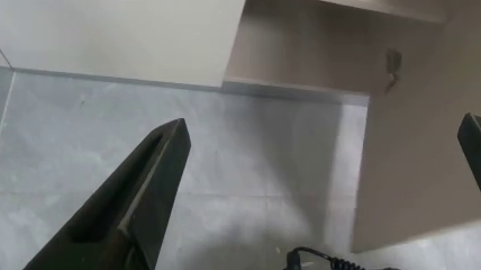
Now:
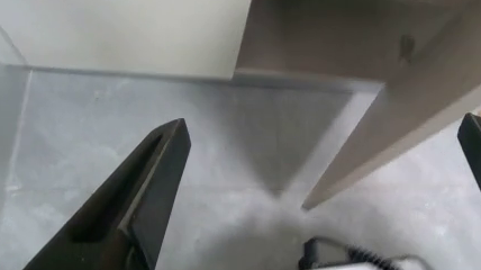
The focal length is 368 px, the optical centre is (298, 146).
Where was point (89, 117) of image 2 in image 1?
[73, 121]
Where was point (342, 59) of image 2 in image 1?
[330, 70]
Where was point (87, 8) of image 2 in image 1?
[76, 11]
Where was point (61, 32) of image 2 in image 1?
[48, 34]
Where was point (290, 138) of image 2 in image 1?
[277, 148]
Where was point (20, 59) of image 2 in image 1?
[4, 60]
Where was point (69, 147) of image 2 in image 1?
[51, 151]
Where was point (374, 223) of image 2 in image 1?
[359, 234]
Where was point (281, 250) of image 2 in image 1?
[265, 259]
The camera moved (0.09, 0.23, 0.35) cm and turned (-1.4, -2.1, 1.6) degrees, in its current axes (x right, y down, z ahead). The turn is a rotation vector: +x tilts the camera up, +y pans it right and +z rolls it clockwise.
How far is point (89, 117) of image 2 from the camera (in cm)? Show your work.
Same point in image 1: (73, 121)
Lens distortion: small
With the camera's turn undone = (73, 121) rotated by (1.4, 2.1, -1.6) degrees = (90, 119)
Parallax in y = 119 - 117 = 2 px, too small to triangulate
Estimated depth ≈ 78.2 cm
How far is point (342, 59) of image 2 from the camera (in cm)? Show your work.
Same point in image 1: (330, 70)
Lens distortion: small
With the camera's turn undone = (330, 70) rotated by (1.4, 2.1, -1.6) degrees = (342, 59)
Parallax in x = 342 - 342 = 0 px, too small to triangulate
Estimated depth ≈ 86.2 cm
